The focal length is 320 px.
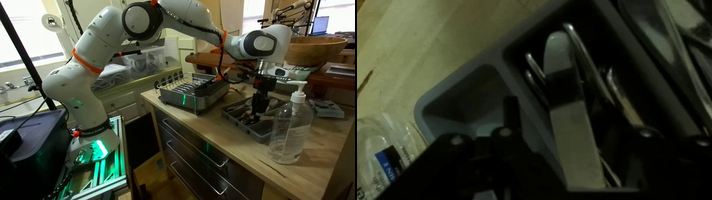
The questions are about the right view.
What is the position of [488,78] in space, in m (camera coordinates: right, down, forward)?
(-0.032, -0.015, 0.222)

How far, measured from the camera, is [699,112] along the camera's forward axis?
0.190 m

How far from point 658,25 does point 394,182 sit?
0.162m

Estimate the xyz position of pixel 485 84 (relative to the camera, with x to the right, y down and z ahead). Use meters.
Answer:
(-0.035, -0.011, 0.229)

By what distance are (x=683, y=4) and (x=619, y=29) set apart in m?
0.048

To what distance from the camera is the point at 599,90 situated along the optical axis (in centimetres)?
17.8

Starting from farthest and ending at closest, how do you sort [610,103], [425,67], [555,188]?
[425,67]
[610,103]
[555,188]

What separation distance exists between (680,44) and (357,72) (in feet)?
0.779

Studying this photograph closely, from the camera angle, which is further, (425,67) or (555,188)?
(425,67)

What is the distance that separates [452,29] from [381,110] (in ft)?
0.305

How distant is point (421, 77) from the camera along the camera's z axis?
0.241m

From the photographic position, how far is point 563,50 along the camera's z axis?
0.164 metres

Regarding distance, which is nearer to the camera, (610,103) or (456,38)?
(610,103)

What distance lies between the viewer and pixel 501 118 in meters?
0.232

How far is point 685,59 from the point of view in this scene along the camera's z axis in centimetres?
19.1

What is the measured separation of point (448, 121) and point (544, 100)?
0.071m

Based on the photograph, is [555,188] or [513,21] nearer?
[555,188]

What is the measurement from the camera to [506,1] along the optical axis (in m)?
0.218

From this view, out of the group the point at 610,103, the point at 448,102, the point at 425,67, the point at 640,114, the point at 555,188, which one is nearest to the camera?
the point at 555,188

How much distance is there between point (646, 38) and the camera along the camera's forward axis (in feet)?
0.628

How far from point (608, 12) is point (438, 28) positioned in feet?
0.413

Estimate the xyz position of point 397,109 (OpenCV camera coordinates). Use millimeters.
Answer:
(-111, 8, 250)

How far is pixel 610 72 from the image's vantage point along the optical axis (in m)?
0.179
